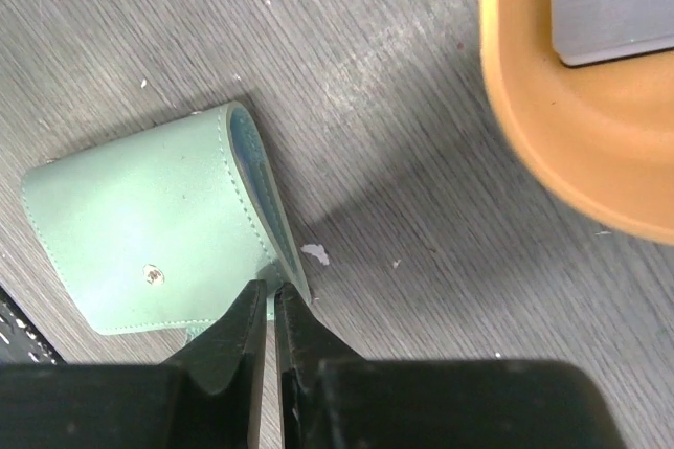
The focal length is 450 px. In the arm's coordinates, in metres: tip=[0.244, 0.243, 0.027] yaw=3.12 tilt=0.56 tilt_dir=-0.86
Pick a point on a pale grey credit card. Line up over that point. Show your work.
Pale grey credit card: at (634, 15)
Where the gripper would land: (287, 266)
Error right in the picture: about 0.078 m
Error up in the picture: about 0.082 m
Picture right, in the arm's axes = (cos(yaw), sin(yaw)) = (cos(3.12), sin(3.12)) = (-1.000, 0.022)
Picture up, in the arm's axes = (-sin(yaw), cos(yaw)) = (-0.022, -1.000)
Move = error right * picture right + error up * picture up = 0.078 * (-1.000, 0.022) + 0.082 * (-0.022, -1.000) = (-0.080, -0.080) m
New position = tip + move = (0.244, 0.243) + (-0.080, -0.080) = (0.164, 0.163) m
Distance to move = sqrt((-0.080)^2 + (-0.080)^2) = 0.113 m
Lined up to begin with (within 0.02 m)? 0.113 >= 0.02, so no
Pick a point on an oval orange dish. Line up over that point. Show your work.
Oval orange dish: at (592, 147)
Where the gripper would land: (287, 266)
Error right in the picture: about 0.077 m
Error up in the picture: about 0.058 m
Picture right, in the arm's axes = (cos(yaw), sin(yaw)) = (cos(3.12), sin(3.12)) = (-1.000, 0.022)
Picture up, in the arm's axes = (-sin(yaw), cos(yaw)) = (-0.022, -1.000)
Move = error right * picture right + error up * picture up = 0.077 * (-1.000, 0.022) + 0.058 * (-0.022, -1.000) = (-0.078, -0.056) m
New position = tip + move = (0.244, 0.243) + (-0.078, -0.056) = (0.166, 0.187) m
Distance to move = sqrt((-0.078)^2 + (-0.056)^2) = 0.096 m
Lined up to begin with (within 0.02 m)? 0.096 >= 0.02, so no
